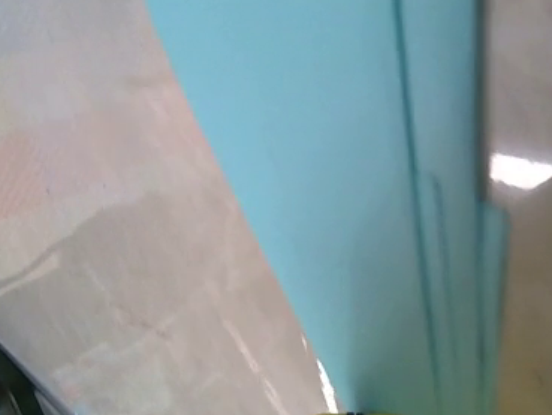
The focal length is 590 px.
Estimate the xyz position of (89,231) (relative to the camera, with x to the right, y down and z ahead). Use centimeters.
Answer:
(-4.6, 0.6, 15.4)

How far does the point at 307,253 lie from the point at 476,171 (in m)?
0.03

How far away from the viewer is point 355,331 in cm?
8.5

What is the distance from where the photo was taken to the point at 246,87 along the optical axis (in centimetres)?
8.2

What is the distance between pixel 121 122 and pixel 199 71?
0.03 meters

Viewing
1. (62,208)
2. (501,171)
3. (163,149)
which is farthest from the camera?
(62,208)

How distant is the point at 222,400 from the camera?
0.13 metres

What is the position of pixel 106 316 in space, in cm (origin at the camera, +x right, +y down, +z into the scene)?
(-4.7, 3.1, 17.2)

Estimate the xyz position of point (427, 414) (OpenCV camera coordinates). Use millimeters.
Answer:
(21, 29, 80)

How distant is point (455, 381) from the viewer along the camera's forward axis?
2.88 inches

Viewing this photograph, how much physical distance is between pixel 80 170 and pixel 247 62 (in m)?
0.07

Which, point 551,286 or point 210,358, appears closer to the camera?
point 551,286

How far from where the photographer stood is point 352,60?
0.214 ft

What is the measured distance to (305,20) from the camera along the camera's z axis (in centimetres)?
6.8

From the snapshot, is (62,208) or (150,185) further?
(62,208)

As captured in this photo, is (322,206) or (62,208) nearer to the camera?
(322,206)

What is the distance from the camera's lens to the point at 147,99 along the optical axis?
0.342 ft

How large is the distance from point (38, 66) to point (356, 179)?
0.301 feet

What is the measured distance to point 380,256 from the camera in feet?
0.24

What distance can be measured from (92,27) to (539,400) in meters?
0.09

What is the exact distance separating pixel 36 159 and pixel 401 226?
12.0 cm

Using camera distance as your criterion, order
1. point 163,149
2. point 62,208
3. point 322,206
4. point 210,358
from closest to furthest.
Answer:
point 322,206
point 163,149
point 210,358
point 62,208

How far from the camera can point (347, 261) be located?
8.0 cm
